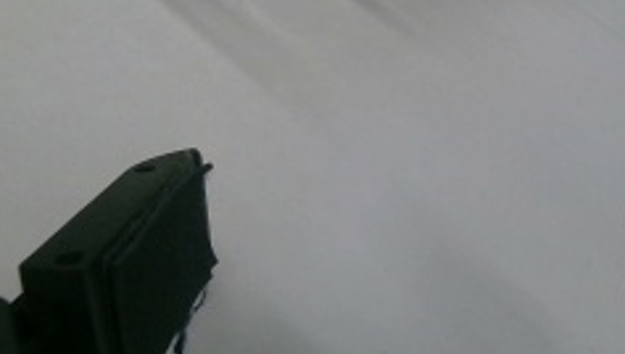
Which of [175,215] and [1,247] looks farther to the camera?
[1,247]

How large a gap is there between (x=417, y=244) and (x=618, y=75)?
0.158 metres

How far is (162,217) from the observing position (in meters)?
0.081

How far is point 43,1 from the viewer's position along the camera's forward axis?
0.583 ft

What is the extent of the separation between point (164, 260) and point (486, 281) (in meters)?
0.099

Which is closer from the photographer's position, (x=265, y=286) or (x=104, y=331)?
(x=104, y=331)

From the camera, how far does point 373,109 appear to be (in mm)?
185

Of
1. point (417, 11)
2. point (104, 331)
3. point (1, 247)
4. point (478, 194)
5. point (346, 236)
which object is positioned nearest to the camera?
point (104, 331)

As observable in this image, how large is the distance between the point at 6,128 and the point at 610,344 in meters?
0.165

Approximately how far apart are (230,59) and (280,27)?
0.089 ft

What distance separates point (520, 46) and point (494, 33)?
0.042 ft

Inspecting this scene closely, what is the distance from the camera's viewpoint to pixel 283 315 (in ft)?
0.433

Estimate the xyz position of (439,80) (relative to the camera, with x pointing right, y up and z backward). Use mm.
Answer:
(47, 35, -206)

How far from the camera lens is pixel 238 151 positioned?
15.9 centimetres

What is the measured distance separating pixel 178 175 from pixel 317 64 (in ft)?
0.371

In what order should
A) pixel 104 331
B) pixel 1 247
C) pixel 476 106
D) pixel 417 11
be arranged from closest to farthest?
pixel 104 331 → pixel 1 247 → pixel 476 106 → pixel 417 11

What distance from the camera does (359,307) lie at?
0.138 m

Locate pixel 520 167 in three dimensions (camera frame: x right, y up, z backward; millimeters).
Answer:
(71, 3, -187)

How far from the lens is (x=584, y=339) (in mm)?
148

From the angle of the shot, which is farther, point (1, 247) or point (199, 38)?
point (199, 38)

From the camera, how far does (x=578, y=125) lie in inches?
8.37

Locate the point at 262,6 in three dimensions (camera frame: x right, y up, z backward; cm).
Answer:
(-1.7, 6.1, -20.6)

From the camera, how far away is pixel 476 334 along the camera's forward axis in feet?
0.463
